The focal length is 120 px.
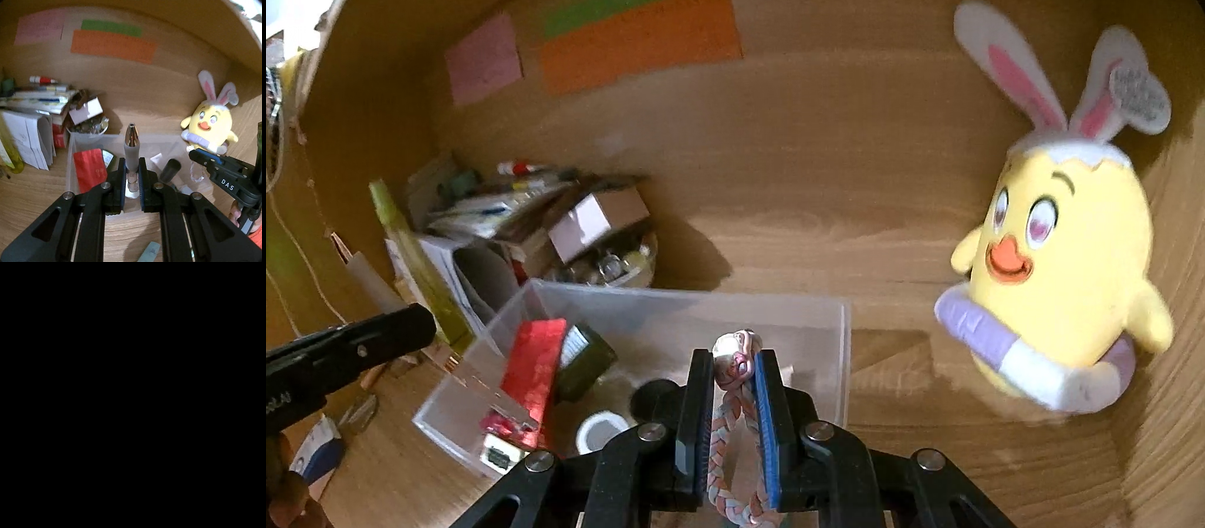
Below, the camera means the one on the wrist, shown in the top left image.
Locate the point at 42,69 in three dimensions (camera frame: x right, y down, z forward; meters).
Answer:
(-0.226, -0.155, 0.224)

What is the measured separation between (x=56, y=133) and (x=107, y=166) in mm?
136

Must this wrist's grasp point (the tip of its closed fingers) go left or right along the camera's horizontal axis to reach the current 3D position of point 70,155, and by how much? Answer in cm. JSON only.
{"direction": "left", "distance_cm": 9.9}

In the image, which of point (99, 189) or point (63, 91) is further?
point (63, 91)

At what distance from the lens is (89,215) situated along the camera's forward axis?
50mm

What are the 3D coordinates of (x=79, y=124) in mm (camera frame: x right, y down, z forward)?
(-119, -15, 268)

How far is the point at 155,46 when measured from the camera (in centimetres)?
26.0

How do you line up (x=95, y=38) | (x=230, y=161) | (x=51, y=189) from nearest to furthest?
(x=230, y=161) < (x=51, y=189) < (x=95, y=38)

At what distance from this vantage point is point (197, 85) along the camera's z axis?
358 mm

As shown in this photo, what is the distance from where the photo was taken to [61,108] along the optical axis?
0.18m

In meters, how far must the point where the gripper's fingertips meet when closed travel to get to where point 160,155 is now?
0.21

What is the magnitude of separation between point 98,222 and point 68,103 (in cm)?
25.8

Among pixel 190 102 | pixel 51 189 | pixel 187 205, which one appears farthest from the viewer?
pixel 190 102

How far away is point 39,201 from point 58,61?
0.31 m

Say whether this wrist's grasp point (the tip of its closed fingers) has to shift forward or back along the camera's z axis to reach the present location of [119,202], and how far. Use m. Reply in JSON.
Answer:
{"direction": "back", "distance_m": 0.065}

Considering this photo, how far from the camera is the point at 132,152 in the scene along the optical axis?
92 millimetres

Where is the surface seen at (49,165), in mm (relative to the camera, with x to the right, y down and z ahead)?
(-185, 79, 229)

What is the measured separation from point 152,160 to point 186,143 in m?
0.18

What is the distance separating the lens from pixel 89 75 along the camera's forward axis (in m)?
0.28

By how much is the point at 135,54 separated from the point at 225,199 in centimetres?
47.6

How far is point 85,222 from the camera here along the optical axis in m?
0.04

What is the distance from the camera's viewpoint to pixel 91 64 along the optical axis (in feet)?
0.85

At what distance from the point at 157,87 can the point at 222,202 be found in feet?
1.29

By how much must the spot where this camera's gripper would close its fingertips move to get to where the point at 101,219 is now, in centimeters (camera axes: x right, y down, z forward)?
(-1.7, 1.2, -8.0)

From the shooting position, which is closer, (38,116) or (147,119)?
(38,116)

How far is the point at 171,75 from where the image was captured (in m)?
0.32

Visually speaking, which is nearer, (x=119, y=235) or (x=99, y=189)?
(x=99, y=189)
